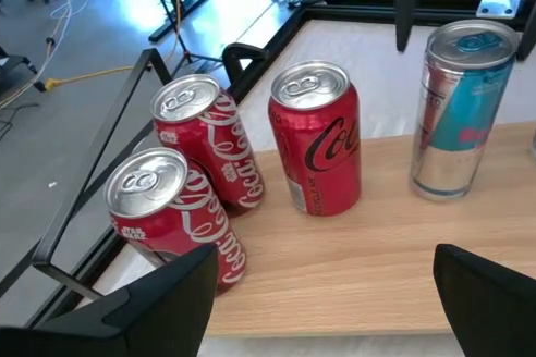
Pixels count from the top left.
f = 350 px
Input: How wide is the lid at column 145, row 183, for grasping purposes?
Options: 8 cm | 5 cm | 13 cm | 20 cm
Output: 5 cm
